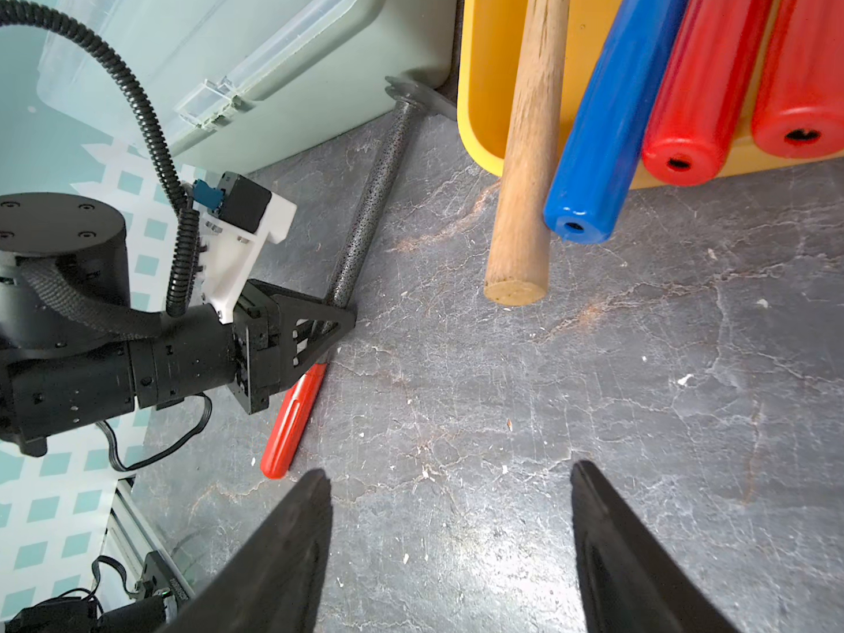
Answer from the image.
Question: In gripper coordinates, how is the red grip seen at (827, 41) offset from the fingertips? Roughly is fine.
Answer: From the current fingertip position, the red grip seen at (827, 41) is reached by moving 10cm to the right, 9cm up and 6cm forward.

Question: Is the fingertip distance to the red handle seen at (296, 412) shorter than 20cm? (yes/no)
Answer: No.

Question: fingertips to the pale wooden handle seen at (519, 244), forward component along the gripper's pointing direction only? Roughly is fine.
Answer: The forward offset of the pale wooden handle seen at (519, 244) from the gripper's fingertips along the approach axis is 7cm.

Question: Quick one: is the pale wooden handle seen at (519, 244) leftward of the tool tip? (yes/no)
Answer: No.

